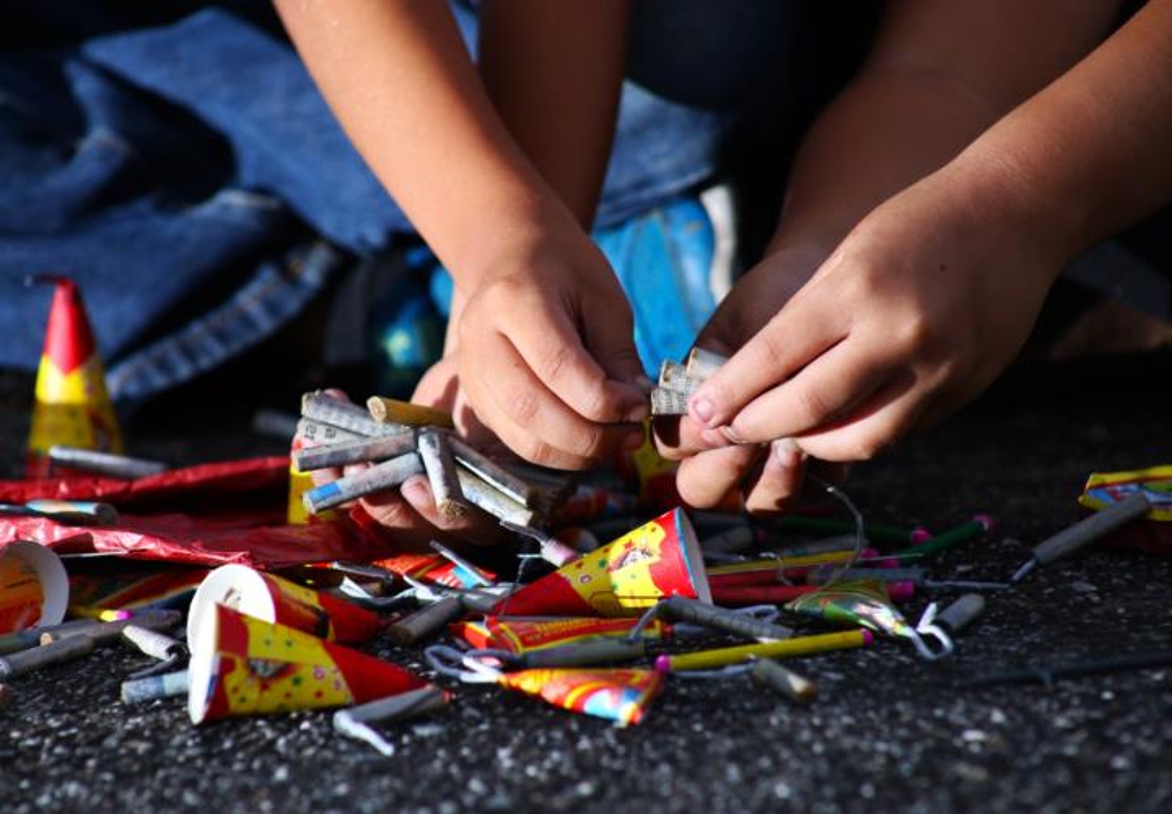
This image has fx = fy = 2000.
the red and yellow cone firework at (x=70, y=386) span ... 70 millimetres
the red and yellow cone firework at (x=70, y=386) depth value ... 722 millimetres
